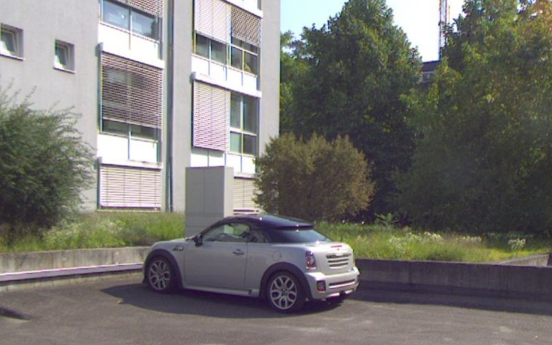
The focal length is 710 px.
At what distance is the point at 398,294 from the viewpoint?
11416mm

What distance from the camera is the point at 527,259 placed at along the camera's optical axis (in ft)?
41.8

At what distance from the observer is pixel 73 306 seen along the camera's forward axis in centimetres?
1005

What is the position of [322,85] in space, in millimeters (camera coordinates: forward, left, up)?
(37149, -2510, 4373)

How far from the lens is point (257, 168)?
28116 millimetres

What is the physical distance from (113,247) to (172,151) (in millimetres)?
10338

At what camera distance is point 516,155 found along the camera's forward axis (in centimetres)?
1896

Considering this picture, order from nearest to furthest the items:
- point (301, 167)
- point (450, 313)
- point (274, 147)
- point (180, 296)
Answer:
point (450, 313) < point (180, 296) < point (301, 167) < point (274, 147)

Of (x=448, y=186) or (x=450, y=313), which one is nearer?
(x=450, y=313)

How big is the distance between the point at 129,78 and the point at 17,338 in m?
14.5

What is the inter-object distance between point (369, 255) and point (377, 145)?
2443cm

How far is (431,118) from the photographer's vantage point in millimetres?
21555

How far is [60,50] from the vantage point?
64.6ft

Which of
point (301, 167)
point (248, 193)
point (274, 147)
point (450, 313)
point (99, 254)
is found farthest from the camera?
point (248, 193)

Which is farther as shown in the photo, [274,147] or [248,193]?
[248,193]

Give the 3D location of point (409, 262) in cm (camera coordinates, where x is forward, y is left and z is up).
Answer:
(1190, -229, -148)

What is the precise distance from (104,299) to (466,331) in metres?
5.34

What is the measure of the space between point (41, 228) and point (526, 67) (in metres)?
13.3

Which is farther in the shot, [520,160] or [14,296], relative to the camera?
[520,160]

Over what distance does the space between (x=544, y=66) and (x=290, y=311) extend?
1251 cm

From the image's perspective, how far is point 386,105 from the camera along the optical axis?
36429 mm

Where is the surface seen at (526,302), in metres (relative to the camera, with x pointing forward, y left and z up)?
(10.21, -3.74, -1.85)

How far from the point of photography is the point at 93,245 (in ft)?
43.2
